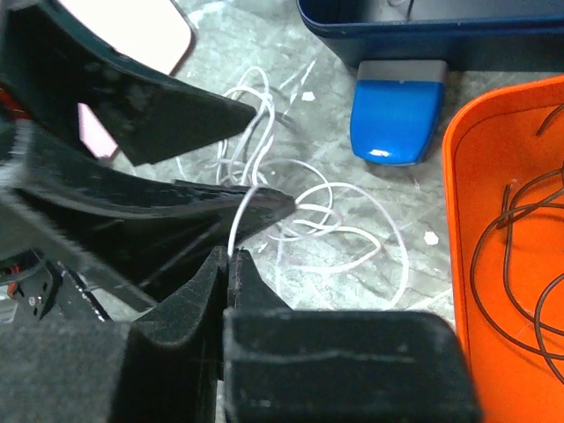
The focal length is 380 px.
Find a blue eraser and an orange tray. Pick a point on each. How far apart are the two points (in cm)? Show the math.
Blue eraser: at (398, 100), depth ≈ 19.2 cm
Orange tray: at (497, 156), depth ≈ 18.4 cm
Gap in the image plane ≈ 5.4 cm
Depth gap = 19.2 - 18.4 = 0.8 cm
Straight-line distance = √(gap in the image plane² + depth gap²) = √(5.4² + 0.8²) = 5.5 cm
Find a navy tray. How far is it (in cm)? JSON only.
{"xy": [484, 34], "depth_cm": 14.6}
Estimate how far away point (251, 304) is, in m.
0.087
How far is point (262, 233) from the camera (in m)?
0.262
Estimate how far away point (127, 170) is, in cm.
33.6
